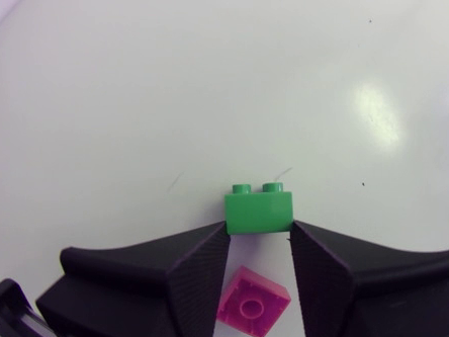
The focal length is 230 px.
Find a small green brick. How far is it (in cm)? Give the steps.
Location: (259, 211)
Edges: (226, 210), (291, 206)
Apparent size = √((291 − 226)² + (210 − 206)²) = 65 px
Real size ≈ 3.0 cm
Depth = focal length × real size / apparent size = 230 × 3.0 / 65 = 10.6 cm
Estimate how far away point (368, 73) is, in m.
0.15
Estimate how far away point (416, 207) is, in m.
0.14
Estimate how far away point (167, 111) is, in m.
0.14
